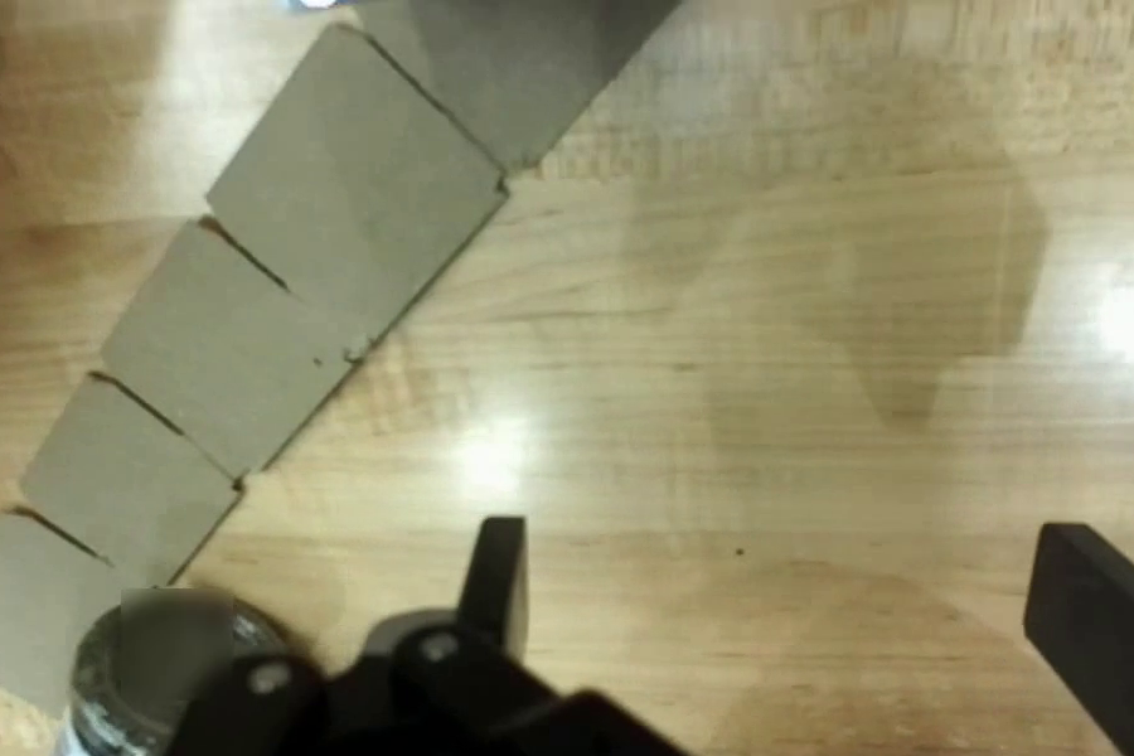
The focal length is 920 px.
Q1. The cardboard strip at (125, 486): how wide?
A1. 44 mm

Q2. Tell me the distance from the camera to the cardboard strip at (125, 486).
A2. 228 mm

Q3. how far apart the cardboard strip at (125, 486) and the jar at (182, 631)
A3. 39 mm

